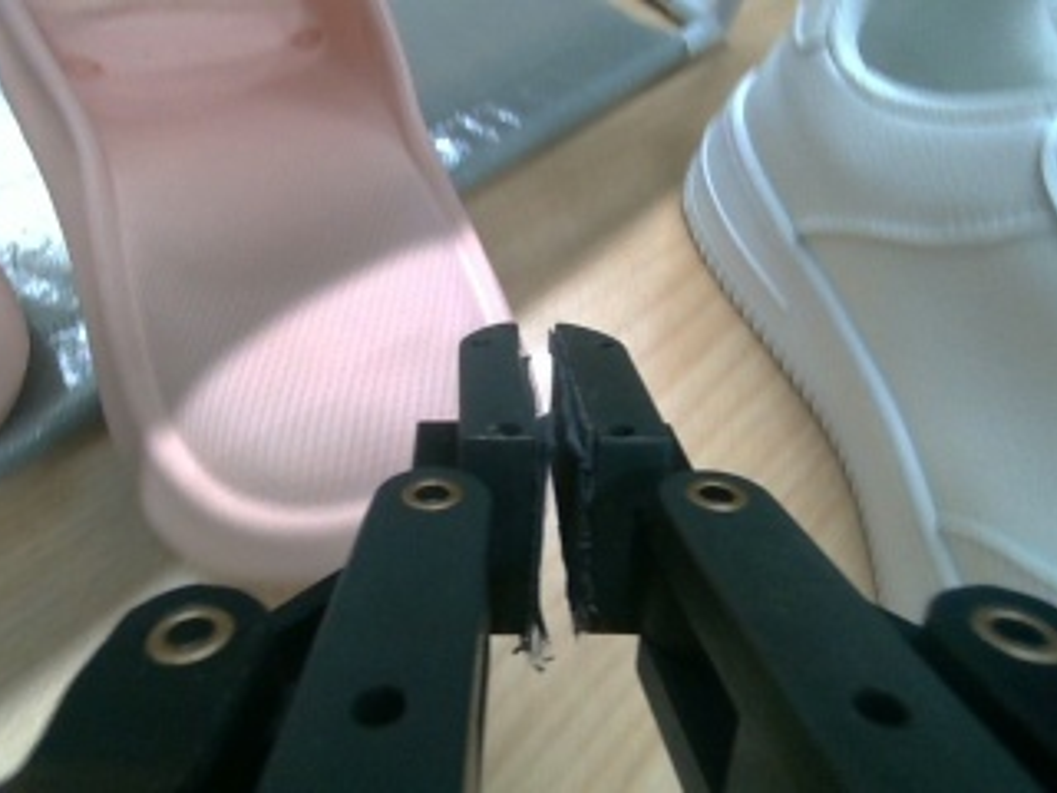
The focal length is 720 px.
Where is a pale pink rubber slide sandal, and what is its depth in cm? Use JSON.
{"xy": [285, 282], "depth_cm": 15.2}
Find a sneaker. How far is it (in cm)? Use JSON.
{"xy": [939, 189], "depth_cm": 14.8}
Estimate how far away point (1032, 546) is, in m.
0.140
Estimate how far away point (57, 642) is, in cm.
14.8
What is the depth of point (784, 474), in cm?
19.8
